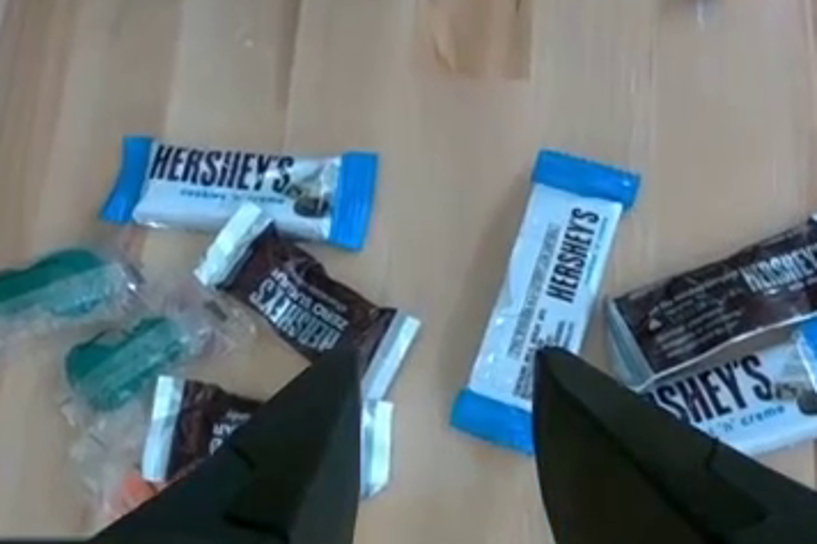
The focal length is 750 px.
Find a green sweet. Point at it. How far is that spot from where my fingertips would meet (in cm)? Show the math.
Where the fingertips would meet: pixel (467, 389), depth ≈ 10.9 cm
Green sweet: pixel (118, 361), depth ≈ 23.9 cm
Forward = object depth - fingertip depth = 23.9 - 10.9 = 13.0 cm
Right of the fingertips ≈ -9.9 cm
Down from the fingertips ≈ 1.3 cm
Distance = √(forward² + right² + down²) = √(13.0² + (-9.9)² + 1.3²) = 16.4 cm
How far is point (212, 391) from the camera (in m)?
0.235
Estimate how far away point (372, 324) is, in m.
0.238
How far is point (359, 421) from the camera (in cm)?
9.7
